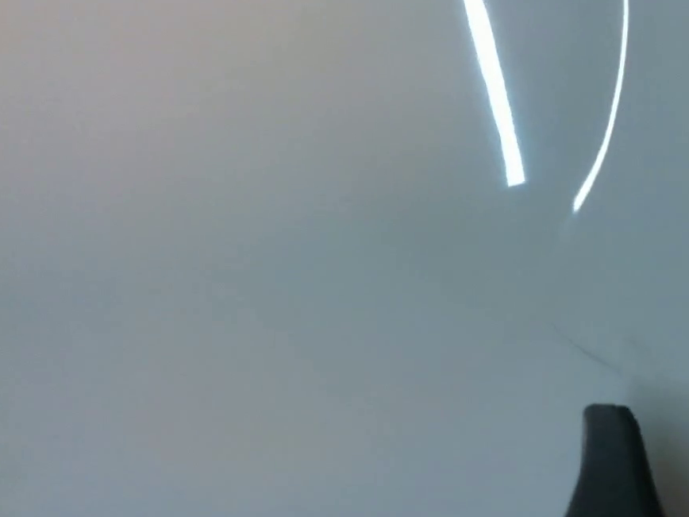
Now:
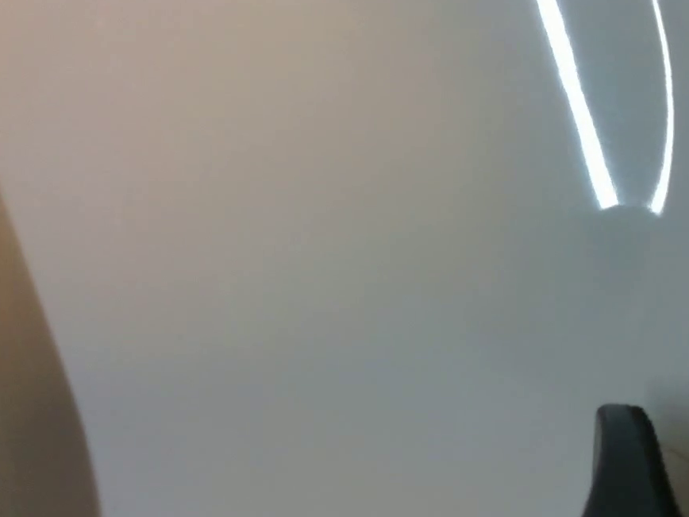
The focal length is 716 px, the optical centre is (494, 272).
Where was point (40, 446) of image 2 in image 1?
out of view
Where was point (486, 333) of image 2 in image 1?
[374, 233]
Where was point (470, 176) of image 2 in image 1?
[366, 85]
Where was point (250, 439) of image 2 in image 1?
[141, 332]
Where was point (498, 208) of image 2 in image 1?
[391, 116]
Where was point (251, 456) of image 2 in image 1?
[141, 348]
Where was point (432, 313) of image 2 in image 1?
[324, 213]
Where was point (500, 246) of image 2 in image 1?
[391, 152]
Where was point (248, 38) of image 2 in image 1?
out of view
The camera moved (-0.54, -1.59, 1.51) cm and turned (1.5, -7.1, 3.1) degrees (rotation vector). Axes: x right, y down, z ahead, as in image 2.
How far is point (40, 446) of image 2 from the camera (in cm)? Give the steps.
Same point in image 1: out of view, so can't triangulate
Depth by eye ≈ 19.5 cm
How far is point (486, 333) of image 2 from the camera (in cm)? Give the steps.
Same point in image 1: (374, 233)
Lens distortion: small
Corrected for the turn = (374, 233) rotated by (-1.5, 7.1, -3.1) degrees = (462, 256)
Shift in y = 256 - 333 = -77 px
Pixels from centre = 256 - 272 = -16 px
Depth = (focal length * move down - pixels from centre * move ahead) / shift = (716 * (-1.59) - (-16) * 1.51) / (-77) = (-1138.44 - (-24.16)) / (-77) = -1114.28 / (-77) = 14.5 cm
